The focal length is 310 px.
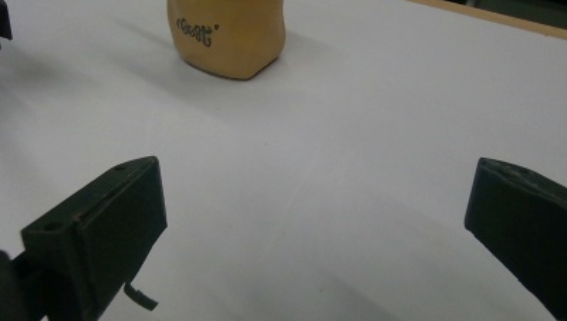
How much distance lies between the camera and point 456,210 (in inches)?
5.82

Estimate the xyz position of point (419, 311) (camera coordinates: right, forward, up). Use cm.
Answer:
(5.2, 11.6, -5.8)

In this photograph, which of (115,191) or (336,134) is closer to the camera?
(115,191)

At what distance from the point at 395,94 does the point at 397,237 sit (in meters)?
0.114

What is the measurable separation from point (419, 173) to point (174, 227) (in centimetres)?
12.7

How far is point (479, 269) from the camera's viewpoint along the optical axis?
0.420 ft

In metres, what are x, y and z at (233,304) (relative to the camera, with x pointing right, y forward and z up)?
(-0.019, 0.118, -0.055)

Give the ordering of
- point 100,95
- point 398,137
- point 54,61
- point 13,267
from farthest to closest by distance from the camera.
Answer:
1. point 54,61
2. point 100,95
3. point 398,137
4. point 13,267

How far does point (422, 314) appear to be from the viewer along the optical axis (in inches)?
4.55

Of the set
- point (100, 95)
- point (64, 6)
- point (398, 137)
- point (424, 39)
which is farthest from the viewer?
point (64, 6)

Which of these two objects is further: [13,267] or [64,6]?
[64,6]

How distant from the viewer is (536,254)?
2.70 inches

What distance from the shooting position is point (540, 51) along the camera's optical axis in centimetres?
25.6

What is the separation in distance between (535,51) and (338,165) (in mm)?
225

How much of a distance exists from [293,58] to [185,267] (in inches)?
7.00

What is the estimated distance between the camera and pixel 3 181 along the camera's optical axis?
0.520 ft

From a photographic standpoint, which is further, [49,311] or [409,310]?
[409,310]

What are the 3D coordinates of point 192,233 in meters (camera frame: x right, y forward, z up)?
(-0.041, 0.139, -0.033)

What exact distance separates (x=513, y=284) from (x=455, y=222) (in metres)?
0.032

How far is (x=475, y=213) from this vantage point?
3.36 inches

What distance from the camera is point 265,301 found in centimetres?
11.9

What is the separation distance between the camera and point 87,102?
0.203m

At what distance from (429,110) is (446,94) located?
0.025 meters
